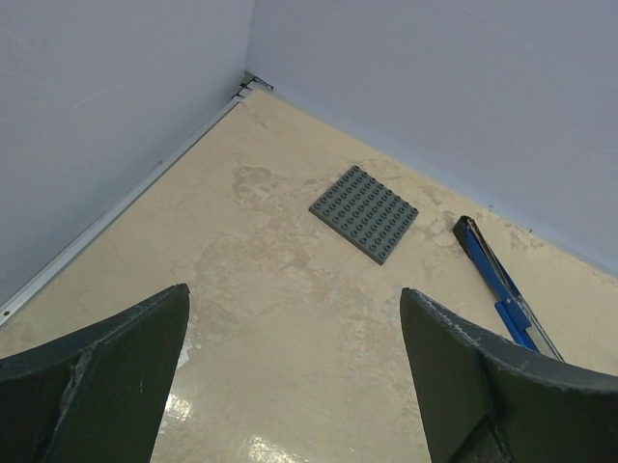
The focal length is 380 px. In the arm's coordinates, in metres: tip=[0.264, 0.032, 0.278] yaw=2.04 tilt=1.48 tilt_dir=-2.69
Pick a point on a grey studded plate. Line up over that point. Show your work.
Grey studded plate: at (359, 207)
Going straight down, the gripper lands at: (228, 422)
Offset right in the image ~ 0.151 m
Offset up in the image ~ 0.291 m
Image right, in the arm's axes = (cos(yaw), sin(yaw)) = (cos(2.04), sin(2.04)) = (-0.452, 0.892)
Image up, in the arm's axes = (-sin(yaw), cos(yaw)) = (-0.892, -0.452)
Move = offset right * image right + offset up * image up = 0.151 * (-0.452, 0.892) + 0.291 * (-0.892, -0.452) = (-0.328, 0.003) m
Target = tip + move = (0.264, 0.032) + (-0.328, 0.003) = (-0.064, 0.035) m
Distance to move = sqrt((-0.328)**2 + 0.003**2) = 0.328 m
Lined up before moving (within 0.02 m)? 0.328 >= 0.02, so no
